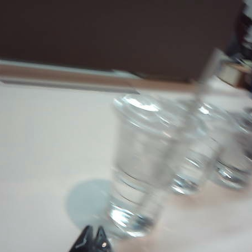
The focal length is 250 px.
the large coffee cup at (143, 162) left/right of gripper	Right
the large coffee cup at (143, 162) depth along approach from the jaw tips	15 centimeters
